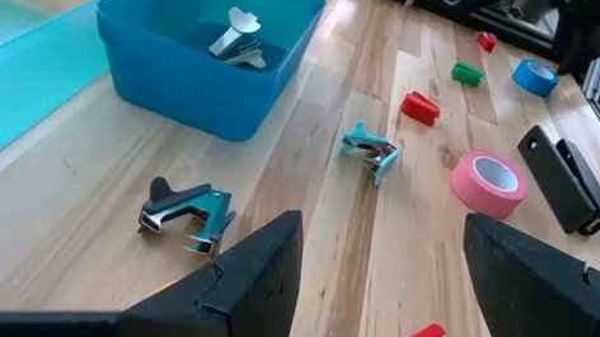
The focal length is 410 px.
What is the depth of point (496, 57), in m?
0.647
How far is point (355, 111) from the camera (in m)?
0.403
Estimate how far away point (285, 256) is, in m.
0.086
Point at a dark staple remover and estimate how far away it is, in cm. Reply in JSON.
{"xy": [187, 210], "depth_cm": 23.7}
